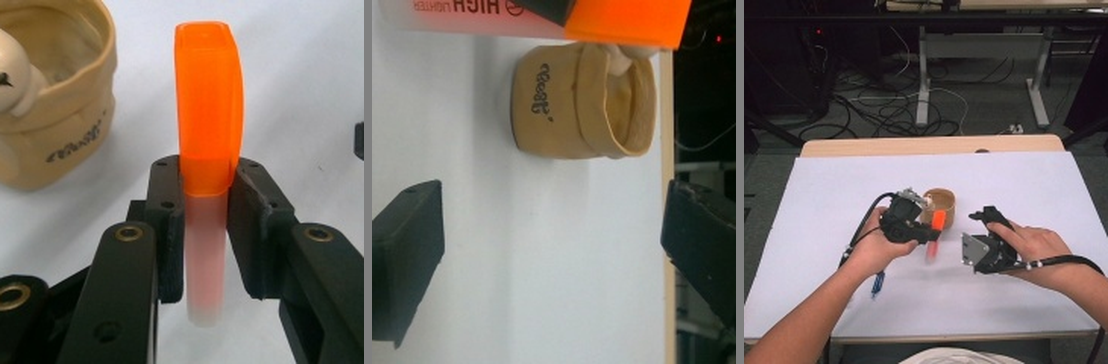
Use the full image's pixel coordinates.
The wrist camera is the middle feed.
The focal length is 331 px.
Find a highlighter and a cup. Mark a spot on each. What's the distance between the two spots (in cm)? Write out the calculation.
Highlighter: pixel (544, 16), depth ≈ 11.0 cm
Cup: pixel (585, 103), depth ≈ 18.5 cm
Difference across the image ≈ 3.0 cm
Depth difference = 18.5 − 11.0 = 7.5 cm
Distance = √(difference across the image² + depth difference²) = √(3.0² + 7.5²) = 8.1 cm
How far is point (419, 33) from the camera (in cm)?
18.5
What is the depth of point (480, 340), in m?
0.209
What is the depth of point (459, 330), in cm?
19.8
